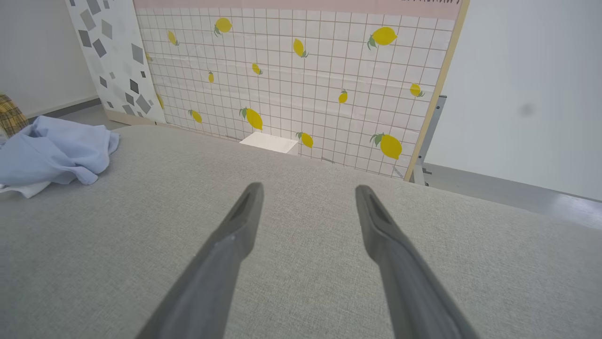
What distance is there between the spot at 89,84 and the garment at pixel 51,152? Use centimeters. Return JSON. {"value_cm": 191.9}
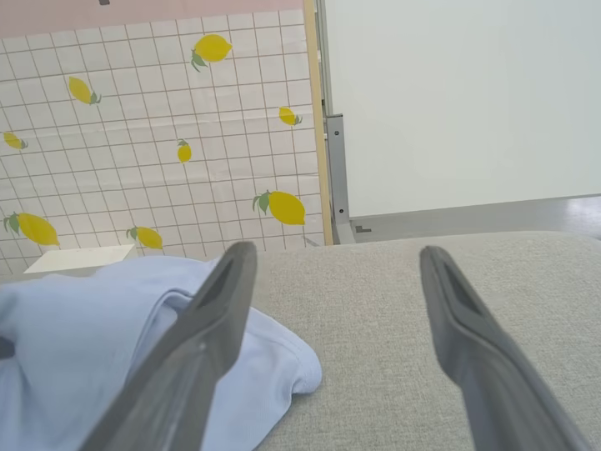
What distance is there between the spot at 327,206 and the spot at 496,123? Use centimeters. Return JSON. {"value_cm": 50.6}
